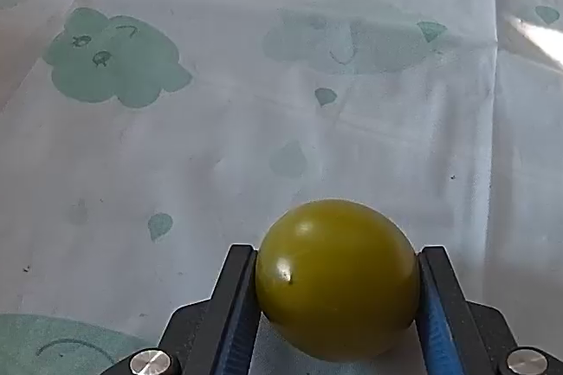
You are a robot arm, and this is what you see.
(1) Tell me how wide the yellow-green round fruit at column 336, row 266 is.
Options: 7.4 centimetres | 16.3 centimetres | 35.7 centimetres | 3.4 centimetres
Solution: 3.4 centimetres
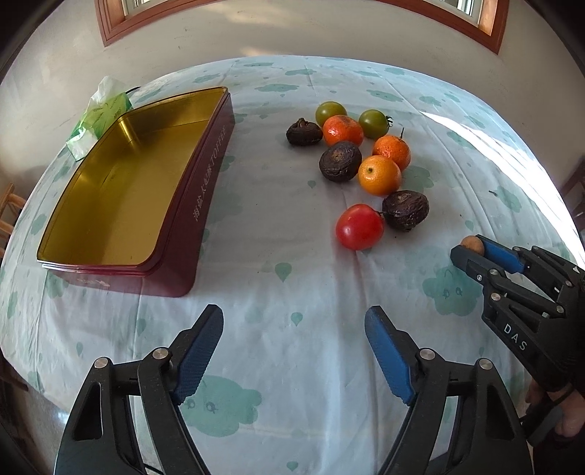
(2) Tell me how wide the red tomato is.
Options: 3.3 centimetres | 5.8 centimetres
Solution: 3.3 centimetres
